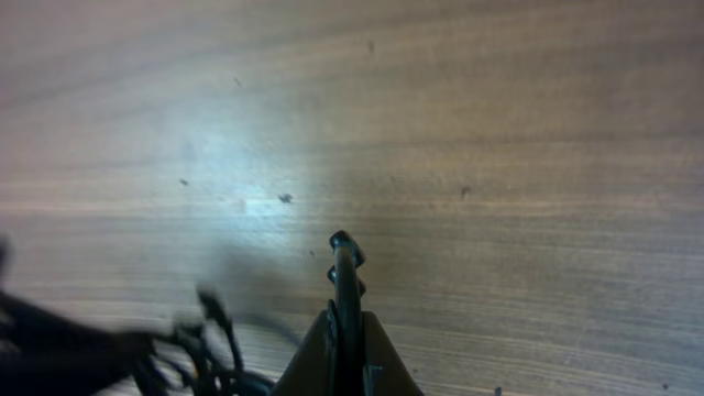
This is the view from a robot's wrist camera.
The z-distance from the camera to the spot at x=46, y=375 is 15 centimeters.
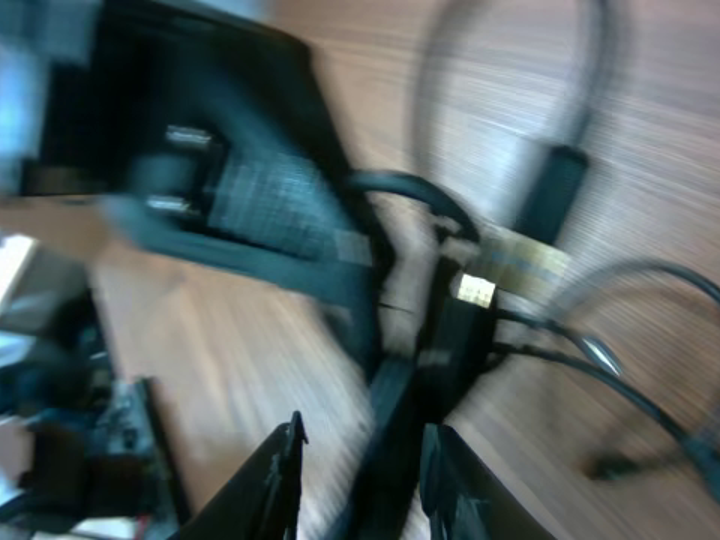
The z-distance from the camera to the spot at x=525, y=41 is 38 centimeters.
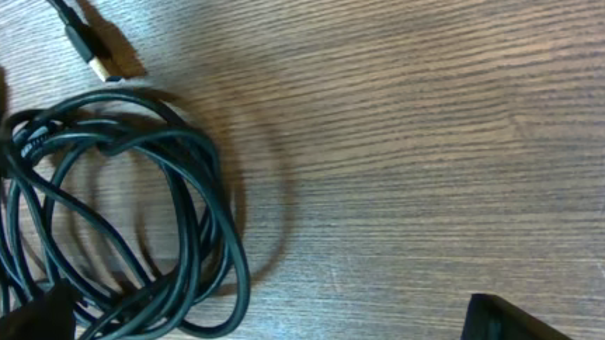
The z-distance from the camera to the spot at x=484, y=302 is 9 centimeters.
